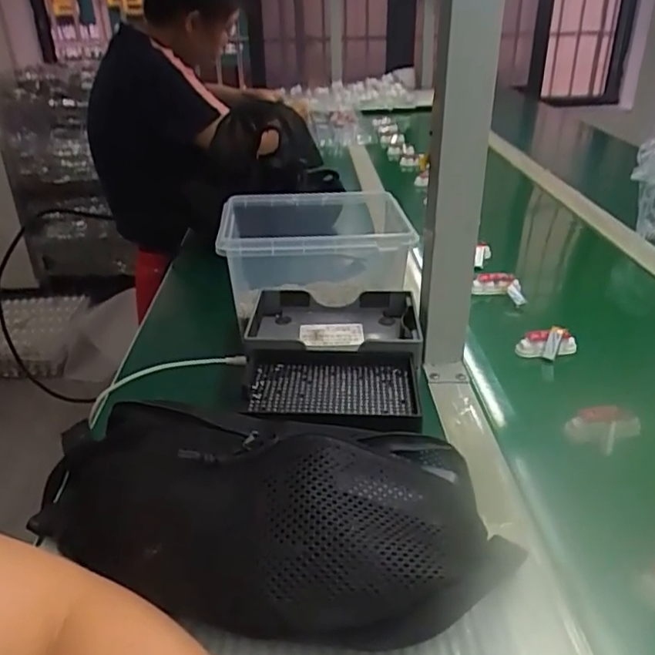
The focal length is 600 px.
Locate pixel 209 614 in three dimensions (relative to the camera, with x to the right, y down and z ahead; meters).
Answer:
(-0.066, 0.160, 0.333)

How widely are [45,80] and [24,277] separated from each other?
75.1 centimetres

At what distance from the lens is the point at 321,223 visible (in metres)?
0.746

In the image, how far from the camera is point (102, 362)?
74.97 inches

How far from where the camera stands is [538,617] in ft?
1.130

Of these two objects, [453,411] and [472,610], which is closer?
[472,610]

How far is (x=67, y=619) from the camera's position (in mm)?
261

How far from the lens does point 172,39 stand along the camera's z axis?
1492 mm

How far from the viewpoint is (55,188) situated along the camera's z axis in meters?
2.141

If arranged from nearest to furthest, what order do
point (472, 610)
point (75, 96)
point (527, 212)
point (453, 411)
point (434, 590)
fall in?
point (434, 590) → point (472, 610) → point (453, 411) → point (75, 96) → point (527, 212)

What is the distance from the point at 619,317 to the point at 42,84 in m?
2.120

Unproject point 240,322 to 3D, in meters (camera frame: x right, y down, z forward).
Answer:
(-0.091, -0.005, 0.624)

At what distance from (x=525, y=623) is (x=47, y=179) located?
2.245 metres

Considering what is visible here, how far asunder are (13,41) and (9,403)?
4.846 feet

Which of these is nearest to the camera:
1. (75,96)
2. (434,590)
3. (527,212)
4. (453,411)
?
(434,590)

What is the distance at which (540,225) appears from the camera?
231.5 centimetres

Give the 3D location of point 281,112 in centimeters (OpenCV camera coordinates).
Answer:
(-7.1, -33.3, 92.4)

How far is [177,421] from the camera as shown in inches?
15.09

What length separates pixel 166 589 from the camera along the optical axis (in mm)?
336

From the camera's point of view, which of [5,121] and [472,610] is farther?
[5,121]

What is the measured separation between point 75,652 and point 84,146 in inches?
85.78

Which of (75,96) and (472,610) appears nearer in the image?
(472,610)

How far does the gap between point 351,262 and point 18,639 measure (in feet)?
2.005
